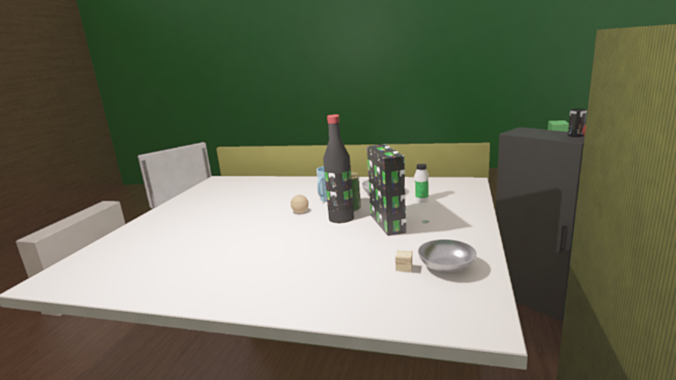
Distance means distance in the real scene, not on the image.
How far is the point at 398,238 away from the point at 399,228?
0.098 ft

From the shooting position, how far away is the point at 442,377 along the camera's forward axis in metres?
1.791

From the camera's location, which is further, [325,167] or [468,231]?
[325,167]

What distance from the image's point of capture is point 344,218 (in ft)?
3.876

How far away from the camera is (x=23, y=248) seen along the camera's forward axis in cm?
234.2

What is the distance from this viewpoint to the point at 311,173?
1744mm

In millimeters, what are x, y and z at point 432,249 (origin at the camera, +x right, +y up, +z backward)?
(218, -138, -959)

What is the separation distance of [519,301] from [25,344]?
2657mm

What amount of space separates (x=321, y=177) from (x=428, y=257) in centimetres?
50.0

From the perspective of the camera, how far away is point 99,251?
3.711 feet

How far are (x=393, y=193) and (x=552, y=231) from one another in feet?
4.272

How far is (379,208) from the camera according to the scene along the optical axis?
1.116 meters

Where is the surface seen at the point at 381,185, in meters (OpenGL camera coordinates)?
(0.112, 0.013, -1.072)

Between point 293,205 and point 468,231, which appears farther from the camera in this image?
point 293,205

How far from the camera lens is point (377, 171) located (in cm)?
108.8

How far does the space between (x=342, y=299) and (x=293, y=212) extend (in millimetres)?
511

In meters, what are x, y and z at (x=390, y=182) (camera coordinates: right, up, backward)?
(0.131, 0.018, -1.040)

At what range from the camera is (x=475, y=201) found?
4.161ft

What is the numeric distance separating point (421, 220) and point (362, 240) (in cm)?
19.7

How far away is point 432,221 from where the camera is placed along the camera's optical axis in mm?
1154
